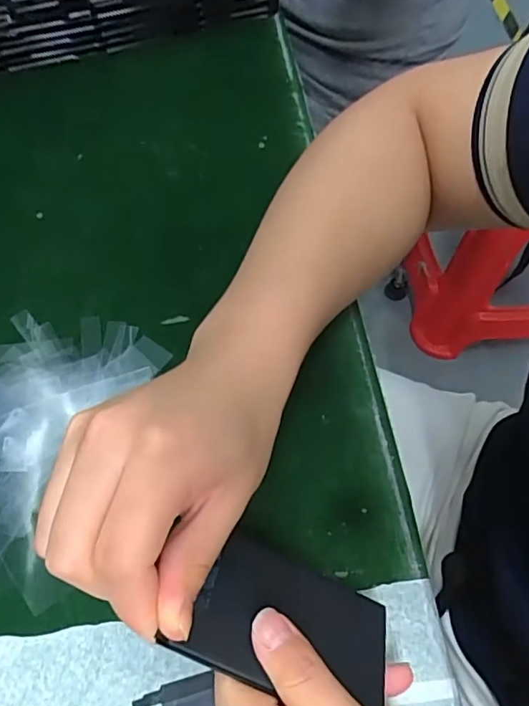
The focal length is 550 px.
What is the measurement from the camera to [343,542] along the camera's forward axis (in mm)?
258

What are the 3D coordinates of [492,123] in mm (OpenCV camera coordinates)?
(104, -102, 279)

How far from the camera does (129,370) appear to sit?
0.303 m

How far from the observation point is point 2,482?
0.267 m

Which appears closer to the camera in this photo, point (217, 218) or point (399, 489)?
point (399, 489)

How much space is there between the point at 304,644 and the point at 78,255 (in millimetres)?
264

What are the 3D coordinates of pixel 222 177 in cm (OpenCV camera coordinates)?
(-2.9, -11.2, 38.4)

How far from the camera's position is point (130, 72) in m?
0.430

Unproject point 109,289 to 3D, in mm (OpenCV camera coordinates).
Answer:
(-94, -34, 332)

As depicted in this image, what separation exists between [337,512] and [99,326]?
0.560 ft

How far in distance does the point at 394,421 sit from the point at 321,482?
289 millimetres

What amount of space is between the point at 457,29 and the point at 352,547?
2.238 feet

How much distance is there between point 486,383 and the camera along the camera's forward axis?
3.746ft

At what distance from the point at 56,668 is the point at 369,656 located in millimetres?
140

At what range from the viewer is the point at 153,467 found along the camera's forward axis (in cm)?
16.2

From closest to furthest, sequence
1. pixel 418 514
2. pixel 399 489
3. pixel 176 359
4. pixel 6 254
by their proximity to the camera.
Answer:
pixel 399 489, pixel 176 359, pixel 6 254, pixel 418 514

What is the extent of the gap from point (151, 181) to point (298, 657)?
0.308 m

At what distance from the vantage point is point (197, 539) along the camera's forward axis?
182 millimetres

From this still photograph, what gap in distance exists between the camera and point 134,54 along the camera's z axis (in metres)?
0.436

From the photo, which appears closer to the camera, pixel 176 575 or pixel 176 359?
pixel 176 575

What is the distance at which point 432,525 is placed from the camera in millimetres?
473

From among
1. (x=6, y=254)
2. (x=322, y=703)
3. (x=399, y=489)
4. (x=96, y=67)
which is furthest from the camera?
(x=96, y=67)
